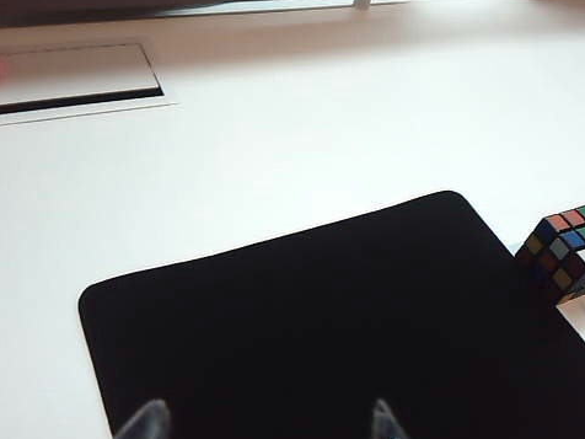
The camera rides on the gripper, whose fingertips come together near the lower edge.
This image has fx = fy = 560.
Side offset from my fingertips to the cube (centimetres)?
right: 21.3 cm
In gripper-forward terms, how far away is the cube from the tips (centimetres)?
32.4 cm
